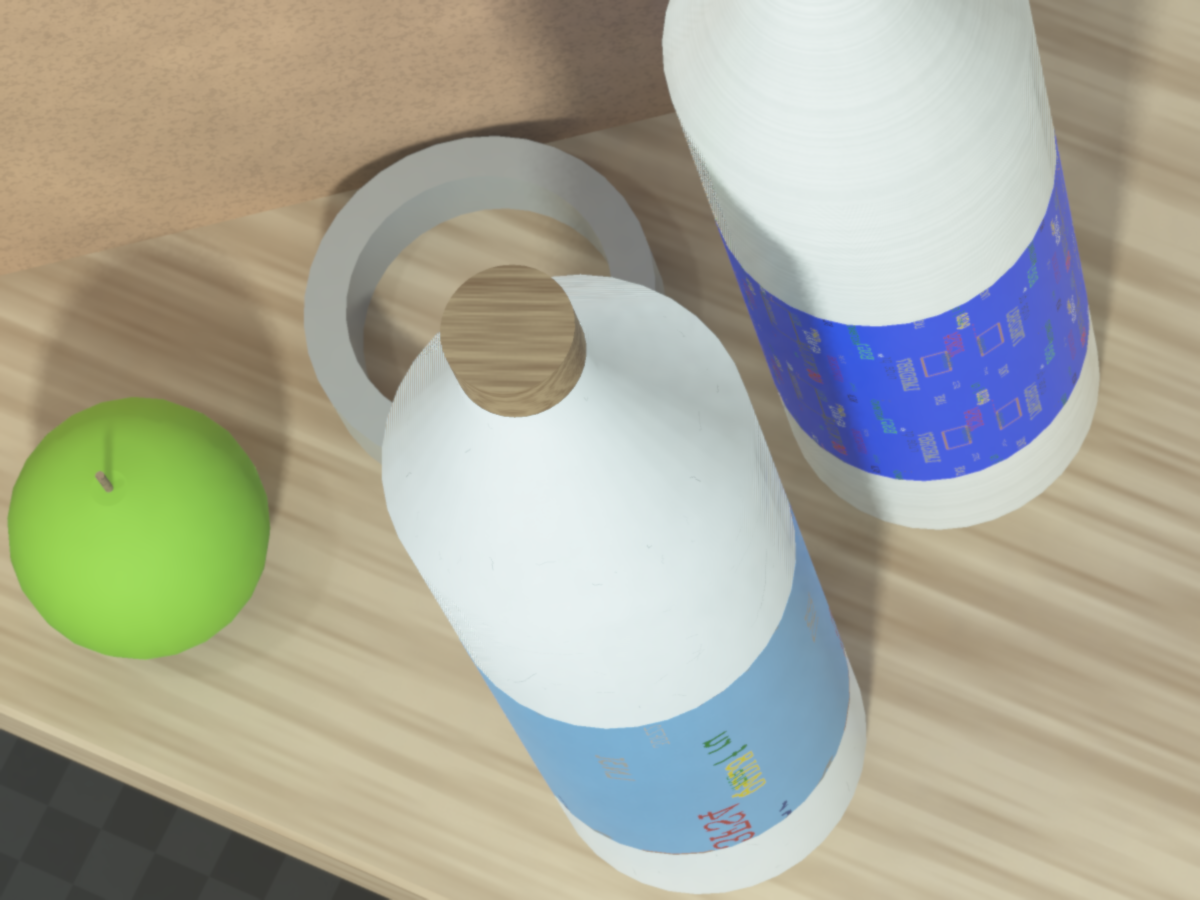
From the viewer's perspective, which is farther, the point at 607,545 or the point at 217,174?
the point at 217,174

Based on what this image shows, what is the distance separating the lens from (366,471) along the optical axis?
4.777 ft

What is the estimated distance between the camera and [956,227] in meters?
1.24

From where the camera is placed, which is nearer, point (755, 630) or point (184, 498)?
point (755, 630)

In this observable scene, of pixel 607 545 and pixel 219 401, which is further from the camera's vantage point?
pixel 219 401

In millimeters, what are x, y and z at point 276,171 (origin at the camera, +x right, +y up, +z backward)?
(-92, 79, -1466)

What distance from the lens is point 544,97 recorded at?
4.770 feet

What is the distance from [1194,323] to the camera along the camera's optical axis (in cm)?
143.1

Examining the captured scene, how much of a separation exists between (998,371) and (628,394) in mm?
199

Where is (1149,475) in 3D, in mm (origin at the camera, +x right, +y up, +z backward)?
(151, -7, -1418)

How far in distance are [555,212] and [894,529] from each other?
0.449 ft

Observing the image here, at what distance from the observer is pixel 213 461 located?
55.27 inches

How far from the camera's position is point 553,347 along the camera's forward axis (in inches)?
44.14

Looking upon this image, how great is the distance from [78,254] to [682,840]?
0.28 m

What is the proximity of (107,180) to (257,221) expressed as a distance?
0.182ft

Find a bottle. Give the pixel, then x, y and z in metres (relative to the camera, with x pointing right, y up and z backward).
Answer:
[627,575], at (0.006, -0.029, -1.173)

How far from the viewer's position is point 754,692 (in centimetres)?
126.9

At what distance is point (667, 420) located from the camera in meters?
1.16
